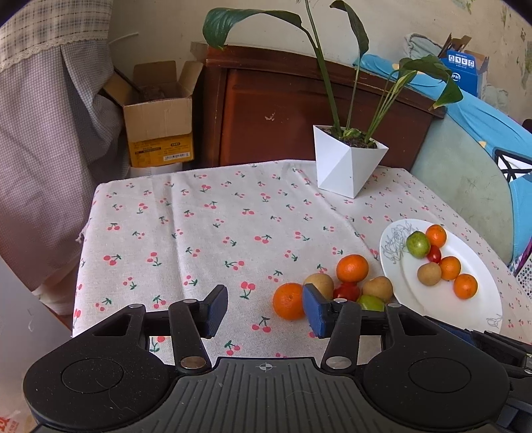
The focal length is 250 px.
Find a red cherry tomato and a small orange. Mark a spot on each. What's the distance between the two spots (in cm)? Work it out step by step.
Red cherry tomato: pixel (348, 290), depth ≈ 20.2 cm
Small orange: pixel (353, 268), depth ≈ 21.4 cm
Difference across the image ≈ 2.0 cm
Depth difference = 21.4 − 20.2 = 1.2 cm
Distance = √(difference across the image² + depth difference²) = √(2.0² + 1.2²) = 2.3 cm
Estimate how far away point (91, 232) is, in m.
0.21
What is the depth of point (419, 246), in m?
0.25
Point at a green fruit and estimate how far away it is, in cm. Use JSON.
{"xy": [418, 244], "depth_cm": 25.4}
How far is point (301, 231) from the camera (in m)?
0.28
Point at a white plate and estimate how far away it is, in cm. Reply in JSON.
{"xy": [459, 316], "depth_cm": 20.5}
